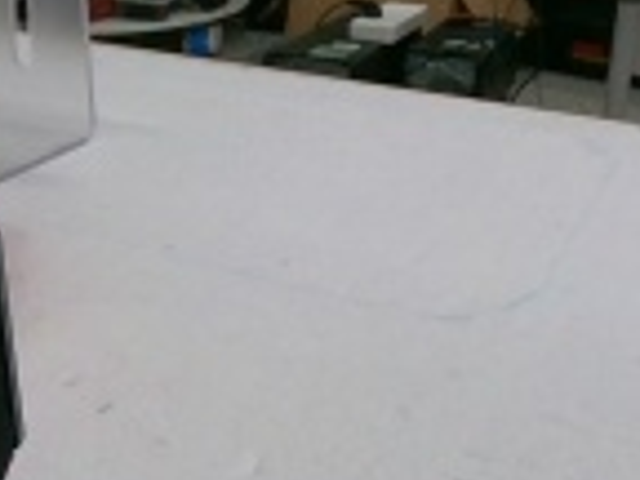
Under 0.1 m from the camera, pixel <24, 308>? no
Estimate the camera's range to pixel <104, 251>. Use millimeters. 304 mm
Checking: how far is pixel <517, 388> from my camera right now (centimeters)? 23.7 cm
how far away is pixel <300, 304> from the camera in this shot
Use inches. 10.8 in
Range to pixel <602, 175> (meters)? 0.369 m
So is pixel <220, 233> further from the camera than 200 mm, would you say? yes
